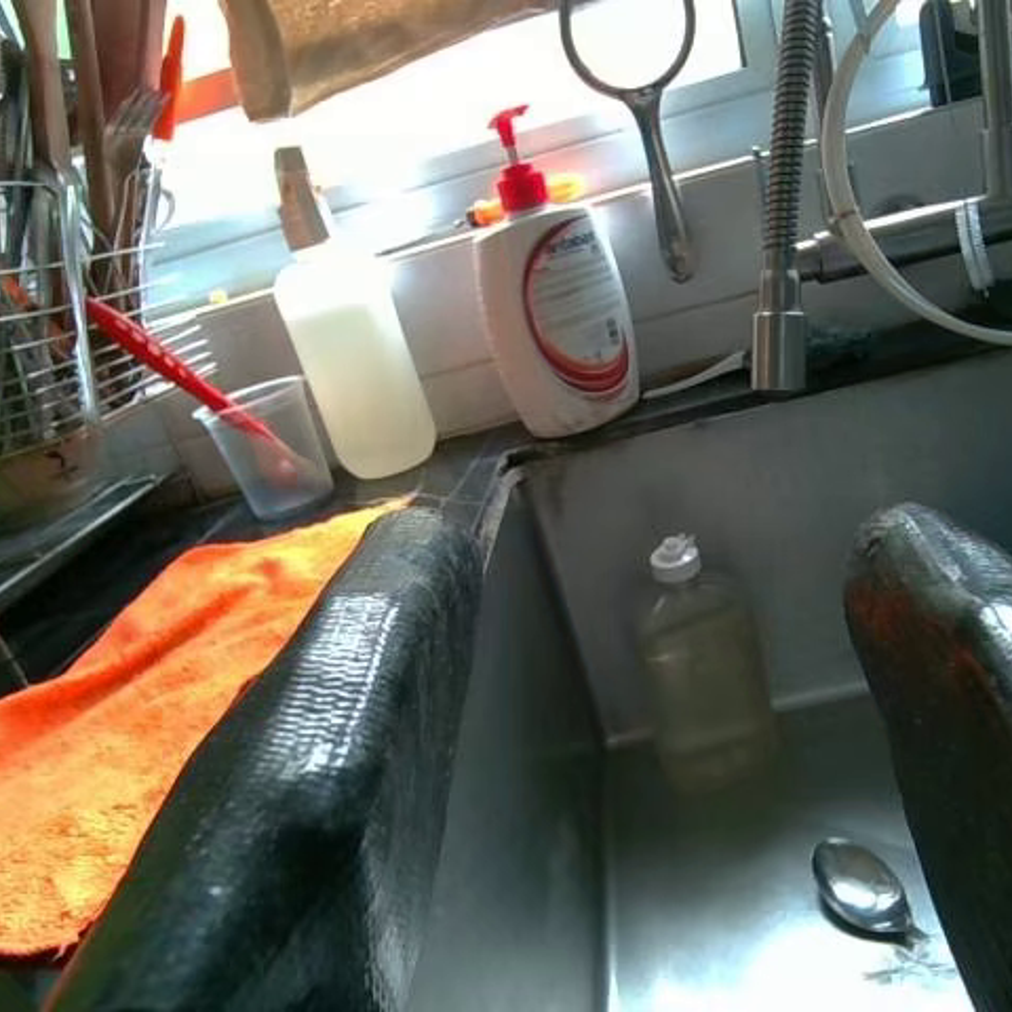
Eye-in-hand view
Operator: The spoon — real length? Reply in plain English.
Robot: Measured along its longest side, the spoon is about 60 millimeters.
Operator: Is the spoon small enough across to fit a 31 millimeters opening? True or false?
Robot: false
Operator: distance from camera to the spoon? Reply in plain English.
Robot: The spoon is at a depth of 439 millimeters.
